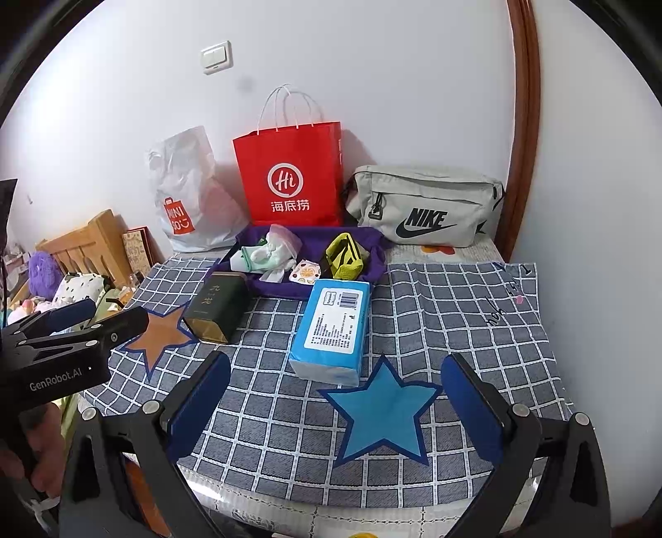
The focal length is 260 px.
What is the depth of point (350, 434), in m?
0.28
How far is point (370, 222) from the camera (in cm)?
57.5
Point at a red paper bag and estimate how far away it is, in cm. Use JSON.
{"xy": [292, 178], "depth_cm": 53.6}
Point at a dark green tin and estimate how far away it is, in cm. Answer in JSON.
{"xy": [217, 306], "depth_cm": 37.9}
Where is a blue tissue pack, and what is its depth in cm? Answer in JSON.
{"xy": [333, 327], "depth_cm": 34.2}
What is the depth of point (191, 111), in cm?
52.4
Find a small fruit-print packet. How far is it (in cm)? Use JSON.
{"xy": [305, 272], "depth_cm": 50.7}
